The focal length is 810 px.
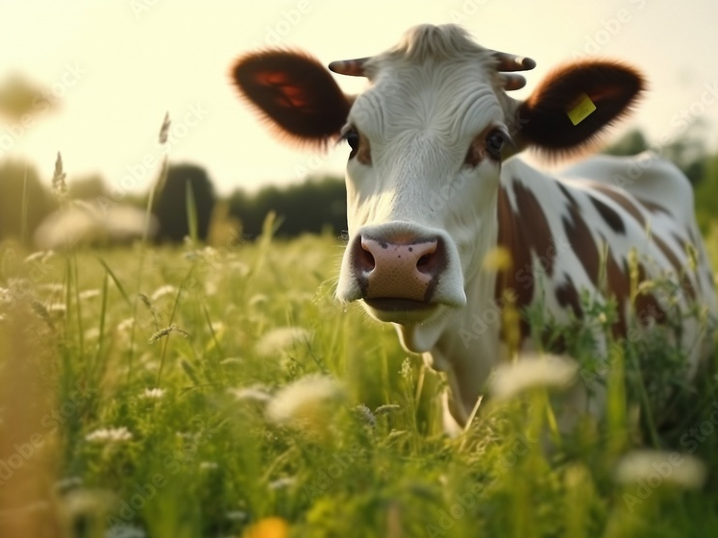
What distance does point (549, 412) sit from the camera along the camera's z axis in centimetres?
224

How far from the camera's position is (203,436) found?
226 centimetres

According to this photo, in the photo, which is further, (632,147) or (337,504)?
(632,147)

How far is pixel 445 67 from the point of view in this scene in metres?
3.44

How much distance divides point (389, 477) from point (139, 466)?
0.65 m

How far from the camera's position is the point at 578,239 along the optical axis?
13.4 feet

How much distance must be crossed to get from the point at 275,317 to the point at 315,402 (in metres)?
2.80

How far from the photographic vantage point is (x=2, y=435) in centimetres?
233

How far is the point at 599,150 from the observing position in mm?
3908

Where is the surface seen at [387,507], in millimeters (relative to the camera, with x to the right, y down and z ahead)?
(58, 477, 1622)

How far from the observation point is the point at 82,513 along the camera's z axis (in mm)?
1865

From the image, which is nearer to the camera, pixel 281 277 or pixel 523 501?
pixel 523 501

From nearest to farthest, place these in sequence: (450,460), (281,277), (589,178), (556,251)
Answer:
(450,460) < (556,251) < (281,277) < (589,178)

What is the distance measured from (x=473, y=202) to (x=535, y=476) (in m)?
1.50

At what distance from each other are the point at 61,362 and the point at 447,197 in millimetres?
1463

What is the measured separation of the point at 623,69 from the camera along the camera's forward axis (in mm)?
3529

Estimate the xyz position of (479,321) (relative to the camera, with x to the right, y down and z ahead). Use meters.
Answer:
(0.52, 0.23, 3.47)

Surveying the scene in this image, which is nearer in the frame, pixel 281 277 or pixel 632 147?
pixel 281 277

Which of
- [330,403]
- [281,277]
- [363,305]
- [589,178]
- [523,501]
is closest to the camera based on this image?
[523,501]

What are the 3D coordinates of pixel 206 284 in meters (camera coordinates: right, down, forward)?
(-0.76, 0.08, 4.11)

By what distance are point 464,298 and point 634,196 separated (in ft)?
13.4

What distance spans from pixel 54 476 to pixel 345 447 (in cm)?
73

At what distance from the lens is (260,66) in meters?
3.83
